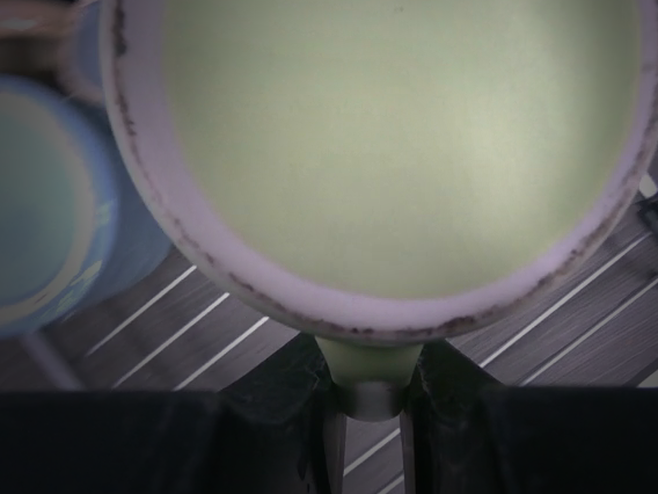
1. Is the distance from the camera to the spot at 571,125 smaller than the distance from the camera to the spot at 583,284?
Yes
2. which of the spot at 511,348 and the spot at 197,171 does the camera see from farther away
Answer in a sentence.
Out of the spot at 511,348 and the spot at 197,171, the one further from the camera is the spot at 511,348.
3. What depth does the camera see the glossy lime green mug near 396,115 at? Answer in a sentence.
From the lens, the glossy lime green mug near 396,115 is about 6.9 cm away.
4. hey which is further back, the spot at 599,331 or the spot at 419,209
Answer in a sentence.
Measured from the camera, the farther of the spot at 599,331 and the spot at 419,209 is the spot at 599,331.
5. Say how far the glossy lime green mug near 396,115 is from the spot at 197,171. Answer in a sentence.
The direct distance between the glossy lime green mug near 396,115 and the spot at 197,171 works out to 2.8 cm.
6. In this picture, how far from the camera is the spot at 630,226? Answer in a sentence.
The spot at 630,226 has a depth from the camera of 29.8 cm.
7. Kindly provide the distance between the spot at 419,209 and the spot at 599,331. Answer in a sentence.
From the spot at 419,209 to the spot at 599,331 it is 28.6 cm.
